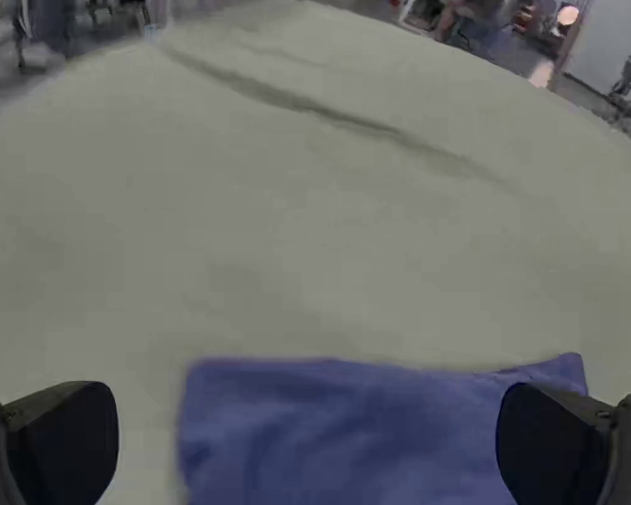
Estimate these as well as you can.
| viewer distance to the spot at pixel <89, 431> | 0.14 metres. |
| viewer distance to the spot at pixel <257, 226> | 0.28 metres. |
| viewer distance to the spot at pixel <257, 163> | 0.34 metres. |
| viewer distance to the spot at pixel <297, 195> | 0.32 metres. |
